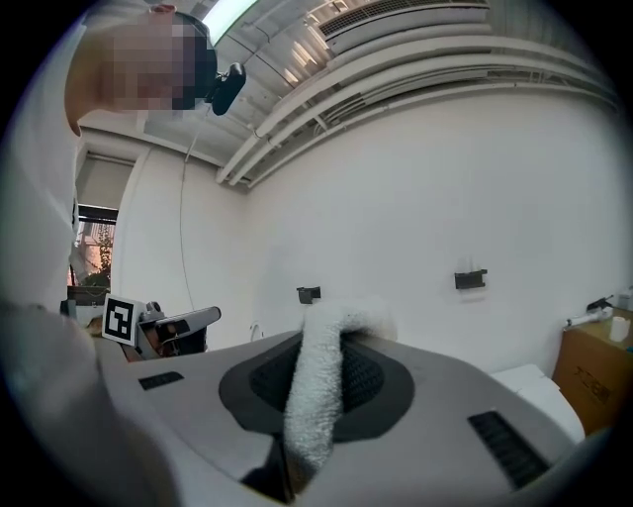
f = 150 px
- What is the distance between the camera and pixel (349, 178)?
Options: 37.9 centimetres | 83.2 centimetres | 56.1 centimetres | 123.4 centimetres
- 123.4 centimetres
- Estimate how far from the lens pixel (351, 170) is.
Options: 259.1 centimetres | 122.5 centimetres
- 122.5 centimetres
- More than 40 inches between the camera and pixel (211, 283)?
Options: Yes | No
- Yes
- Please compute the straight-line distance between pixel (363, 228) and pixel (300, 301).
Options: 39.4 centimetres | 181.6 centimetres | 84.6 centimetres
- 84.6 centimetres
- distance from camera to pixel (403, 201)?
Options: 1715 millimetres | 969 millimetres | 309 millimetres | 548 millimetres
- 969 millimetres
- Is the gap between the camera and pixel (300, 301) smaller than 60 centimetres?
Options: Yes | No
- No
